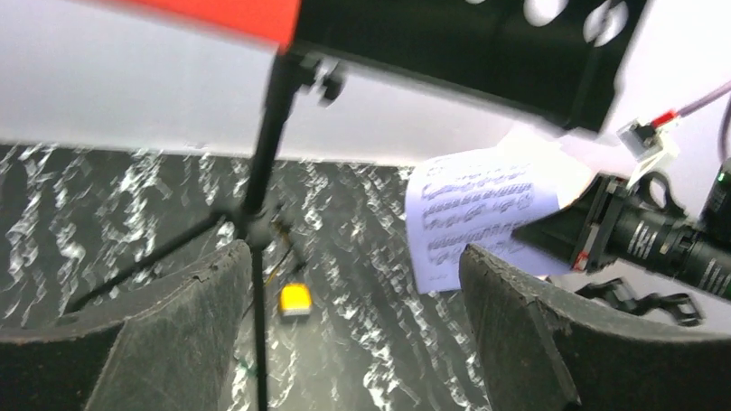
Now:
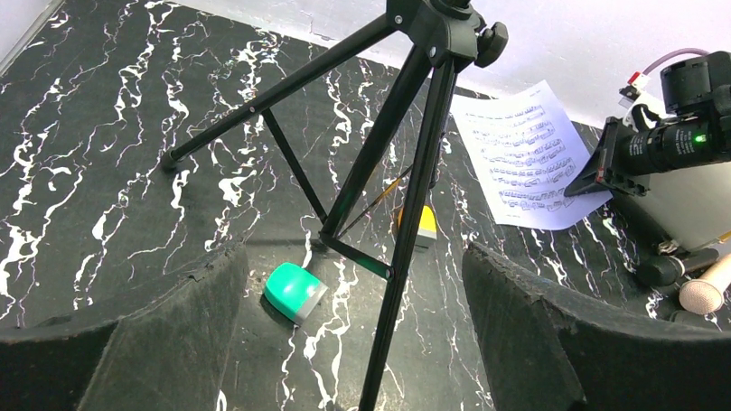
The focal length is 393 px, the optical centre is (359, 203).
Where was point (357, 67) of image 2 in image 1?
[231, 168]
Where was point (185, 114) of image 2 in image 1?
[78, 259]
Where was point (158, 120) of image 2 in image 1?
[53, 272]
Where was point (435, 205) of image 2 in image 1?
[308, 281]
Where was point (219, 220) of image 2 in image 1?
hidden
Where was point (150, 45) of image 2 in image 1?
[32, 199]
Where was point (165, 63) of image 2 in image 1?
[51, 213]
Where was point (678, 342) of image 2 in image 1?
on the gripper
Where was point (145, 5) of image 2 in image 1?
[20, 158]
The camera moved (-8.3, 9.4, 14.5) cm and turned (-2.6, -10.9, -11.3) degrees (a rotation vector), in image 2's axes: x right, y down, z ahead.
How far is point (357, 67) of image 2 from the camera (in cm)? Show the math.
Match in image 1: (231, 168)
Lens distortion: small
Without the rotation = (231, 168) rotated by (2.6, 10.9, 11.3) degrees = (319, 135)
Parallax in y = 135 - 67 = 68 px
Pixels from centre = 135 - 203 = -68 px
Depth = (focal length * move down - pixels from centre * move ahead) / parallax = (393 * 9.4 - (-68) * 14.5) / 68 = (3694.2 - (-986)) / 68 = 4680.2 / 68 = 68.8 cm
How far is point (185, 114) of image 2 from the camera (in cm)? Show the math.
Match in image 1: (78, 259)
Lens distortion: small
Without the rotation = (78, 259) rotated by (2.6, 10.9, 11.3) degrees = (176, 193)
Parallax in y = 193 - 114 = 79 px
Pixels from centre = 193 - 203 = -10 px
Depth = (focal length * move down - pixels from centre * move ahead) / parallax = (393 * 9.4 - (-10) * 14.5) / 79 = (3694.2 - (-145)) / 79 = 3839.2 / 79 = 48.6 cm
